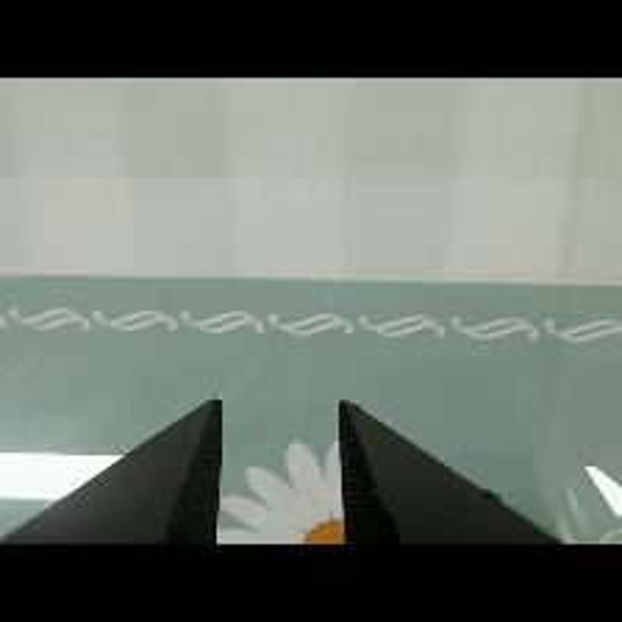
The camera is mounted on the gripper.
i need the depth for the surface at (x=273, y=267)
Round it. 26 centimetres
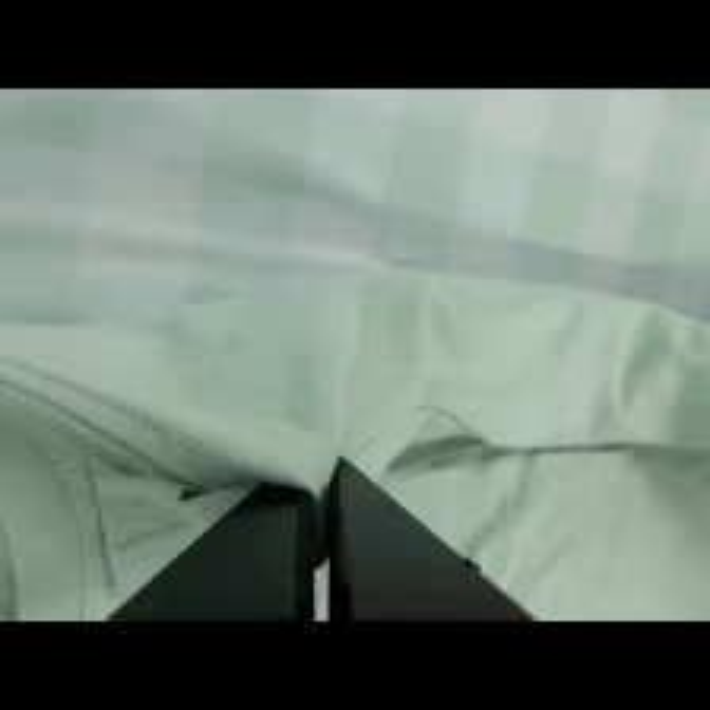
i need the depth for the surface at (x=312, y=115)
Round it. 29 centimetres
